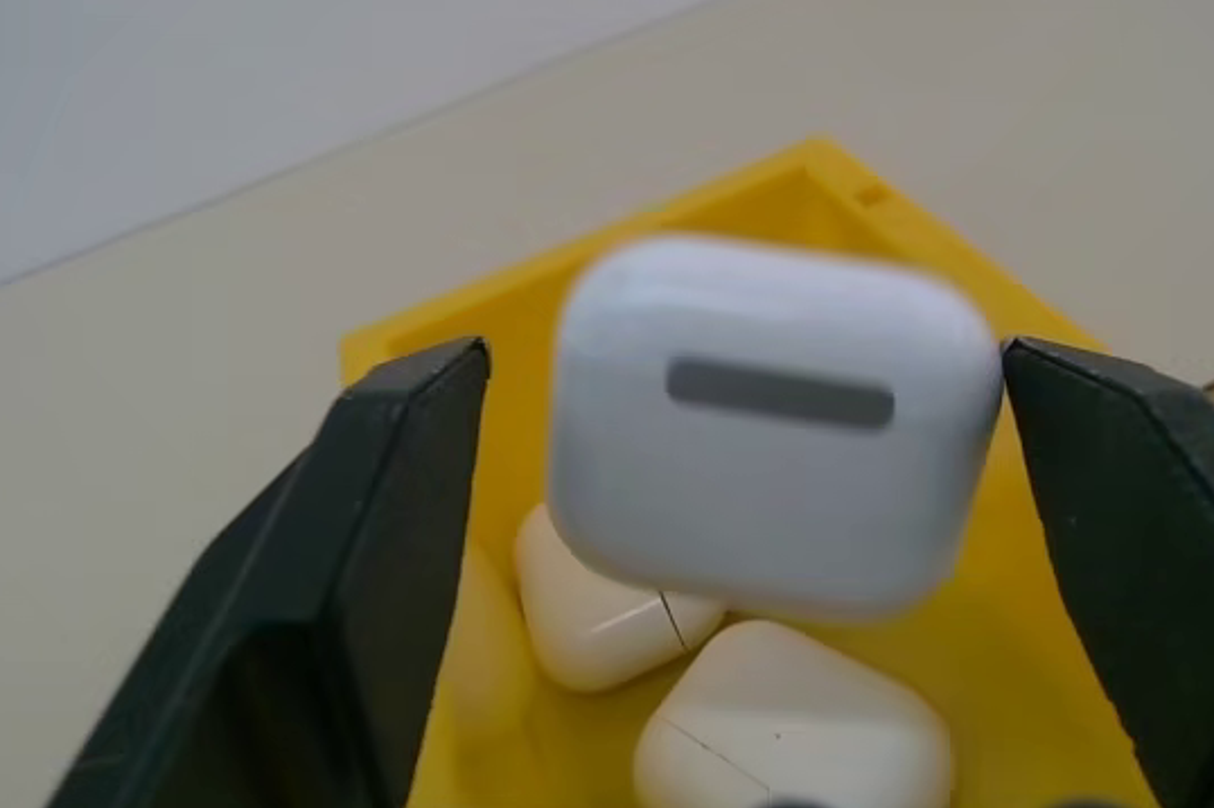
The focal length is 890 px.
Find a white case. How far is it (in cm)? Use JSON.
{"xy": [777, 420], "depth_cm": 9.2}
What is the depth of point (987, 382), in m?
0.090
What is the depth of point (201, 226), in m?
0.475
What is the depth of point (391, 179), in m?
0.454
